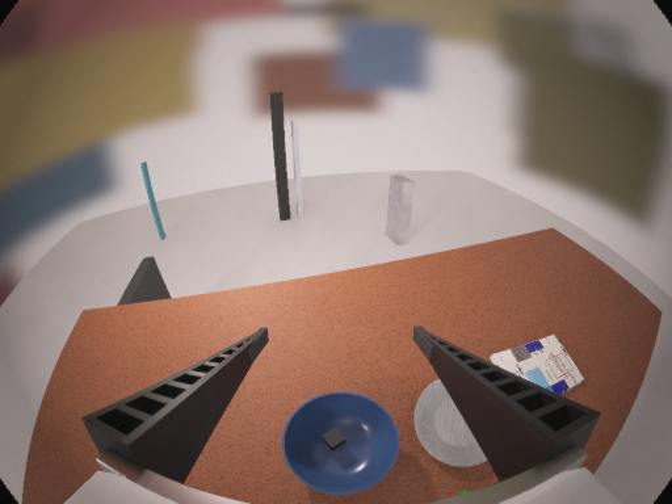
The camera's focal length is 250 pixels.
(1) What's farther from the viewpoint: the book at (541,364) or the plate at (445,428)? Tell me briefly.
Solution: The book, I'd say.
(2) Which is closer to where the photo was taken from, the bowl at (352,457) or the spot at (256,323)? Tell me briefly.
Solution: That would be the bowl at (352,457).
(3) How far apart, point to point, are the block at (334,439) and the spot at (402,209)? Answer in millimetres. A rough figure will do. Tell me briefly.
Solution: roughly 2044 millimeters
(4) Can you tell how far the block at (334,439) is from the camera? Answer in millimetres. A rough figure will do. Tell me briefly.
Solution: 257 millimeters, roughly.
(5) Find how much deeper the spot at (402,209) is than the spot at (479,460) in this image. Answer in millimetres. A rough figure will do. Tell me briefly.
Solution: About 1909 millimeters further away.
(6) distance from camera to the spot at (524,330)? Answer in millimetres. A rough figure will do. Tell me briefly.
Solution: I'd say 414 millimeters.
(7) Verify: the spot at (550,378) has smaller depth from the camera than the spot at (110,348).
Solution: yes
